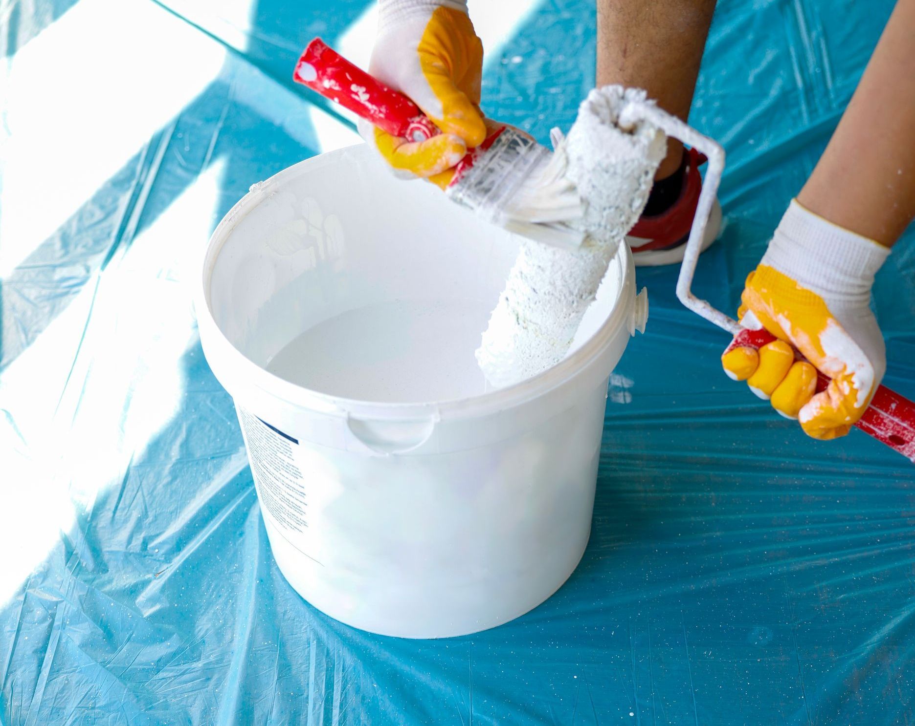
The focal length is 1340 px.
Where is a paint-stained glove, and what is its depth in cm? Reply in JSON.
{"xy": [814, 324], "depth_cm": 90.0}
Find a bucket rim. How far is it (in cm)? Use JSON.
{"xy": [384, 411], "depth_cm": 86.4}
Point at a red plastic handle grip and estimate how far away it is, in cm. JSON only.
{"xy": [361, 92], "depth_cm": 84.0}
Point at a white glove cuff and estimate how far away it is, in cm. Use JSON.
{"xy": [823, 255], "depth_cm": 90.2}
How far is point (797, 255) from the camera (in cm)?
91.4
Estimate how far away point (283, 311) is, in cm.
112.8
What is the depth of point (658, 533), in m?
1.10
